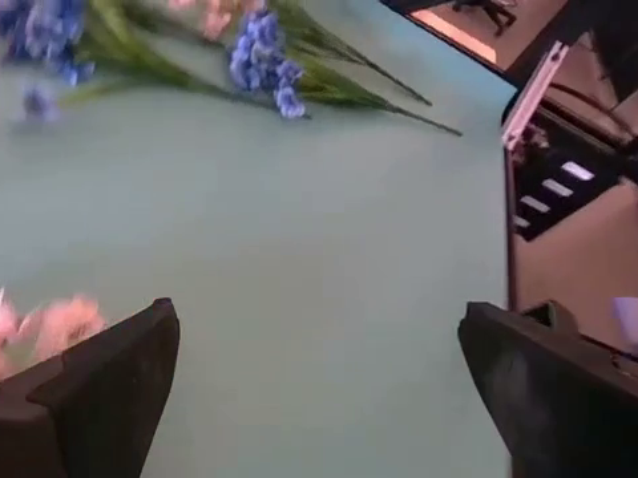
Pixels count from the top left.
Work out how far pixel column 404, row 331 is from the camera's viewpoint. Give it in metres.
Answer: Pixel column 404, row 331 sits about 0.349m away.
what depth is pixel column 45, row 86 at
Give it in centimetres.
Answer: 32.7cm.
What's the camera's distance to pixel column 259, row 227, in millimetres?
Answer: I'd estimate 343mm.
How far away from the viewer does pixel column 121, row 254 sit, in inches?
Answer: 11.0in from the camera.
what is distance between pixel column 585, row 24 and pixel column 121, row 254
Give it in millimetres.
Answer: About 612mm apart.
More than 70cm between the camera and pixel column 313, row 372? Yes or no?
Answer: No
